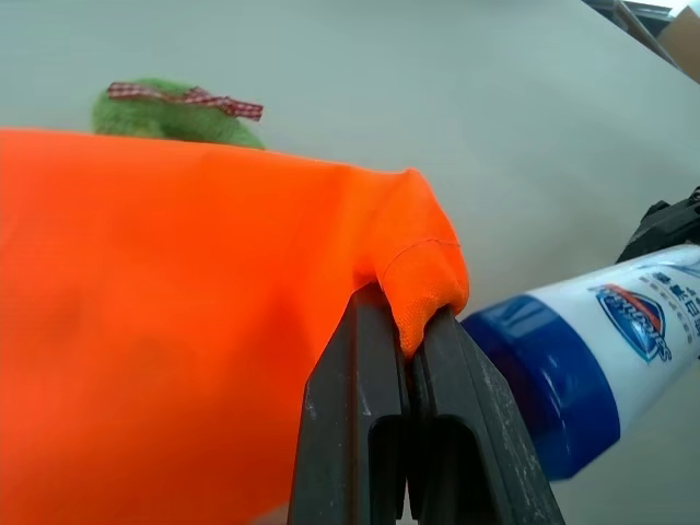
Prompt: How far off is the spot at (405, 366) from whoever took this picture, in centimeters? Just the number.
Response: 7.0

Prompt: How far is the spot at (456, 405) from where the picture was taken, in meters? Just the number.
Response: 0.061

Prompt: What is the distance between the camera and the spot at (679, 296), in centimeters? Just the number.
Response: 13.3

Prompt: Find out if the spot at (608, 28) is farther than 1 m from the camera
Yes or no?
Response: no

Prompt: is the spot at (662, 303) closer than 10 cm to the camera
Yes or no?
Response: no

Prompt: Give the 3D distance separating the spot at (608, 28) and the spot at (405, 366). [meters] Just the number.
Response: 0.732

